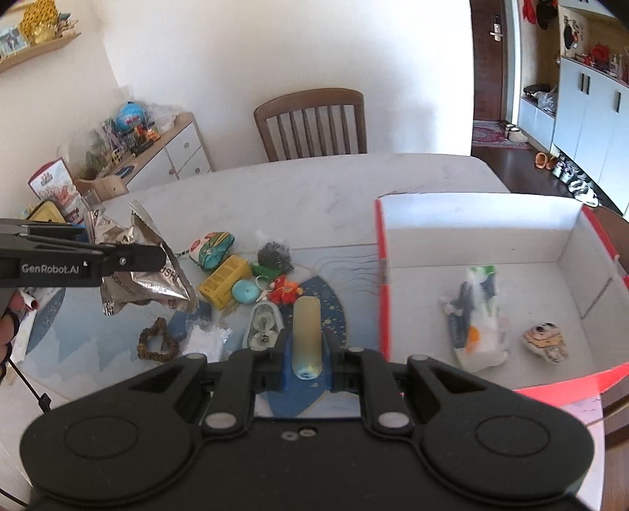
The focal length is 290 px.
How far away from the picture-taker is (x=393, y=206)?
30.0 centimetres

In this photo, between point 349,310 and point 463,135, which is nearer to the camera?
point 349,310

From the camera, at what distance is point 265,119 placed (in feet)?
3.506

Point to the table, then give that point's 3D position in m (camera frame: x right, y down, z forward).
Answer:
(315,189), at (0.013, -0.146, 0.529)

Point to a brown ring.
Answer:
(158, 346)

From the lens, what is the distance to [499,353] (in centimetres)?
22.3

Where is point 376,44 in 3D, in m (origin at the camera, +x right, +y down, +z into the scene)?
(0.270, -0.882, 0.885)

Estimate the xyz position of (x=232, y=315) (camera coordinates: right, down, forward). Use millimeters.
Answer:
(-96, 60, 365)

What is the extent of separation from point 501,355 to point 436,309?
0.098m

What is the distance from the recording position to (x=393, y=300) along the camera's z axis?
33.0cm

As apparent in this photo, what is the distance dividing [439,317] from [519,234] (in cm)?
14.9

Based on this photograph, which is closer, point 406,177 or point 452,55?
point 406,177

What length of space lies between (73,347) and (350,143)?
1.188m

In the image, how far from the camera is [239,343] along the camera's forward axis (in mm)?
333

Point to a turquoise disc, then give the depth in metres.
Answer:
[246,292], 0.361 metres

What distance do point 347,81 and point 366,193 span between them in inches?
32.73

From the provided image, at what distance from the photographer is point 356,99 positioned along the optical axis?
98.7 centimetres

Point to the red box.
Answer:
[472, 244]

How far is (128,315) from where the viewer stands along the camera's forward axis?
0.400 metres

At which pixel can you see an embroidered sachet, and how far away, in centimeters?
[212,246], 41.0 centimeters

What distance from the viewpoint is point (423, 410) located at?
70 millimetres

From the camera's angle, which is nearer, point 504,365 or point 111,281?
point 111,281

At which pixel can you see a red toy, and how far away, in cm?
(286, 291), 35.4 cm
